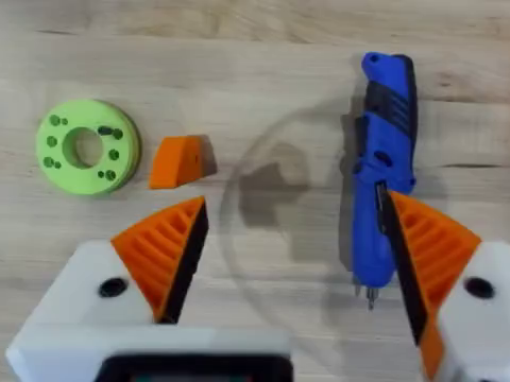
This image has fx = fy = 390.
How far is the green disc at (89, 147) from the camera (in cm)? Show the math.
True span ≈ 9.1 cm
Edges: (36, 147), (139, 147)
Apparent span = 139 - 36 = 103 px
Depth = focal length × true span / apparent span = 390 × 9.1 / 103 = 34.5 cm
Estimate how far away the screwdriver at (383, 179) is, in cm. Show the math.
True span ≈ 20.6 cm
Edges: (379, 291), (389, 55)
Apparent span = √((389 - 379)² + (291 - 55)²) = 236 px
Depth = focal length × true span / apparent span = 390 × 20.6 / 236 = 34.0 cm
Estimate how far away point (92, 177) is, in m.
0.356
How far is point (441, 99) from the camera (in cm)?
36.3
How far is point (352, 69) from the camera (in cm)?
36.1
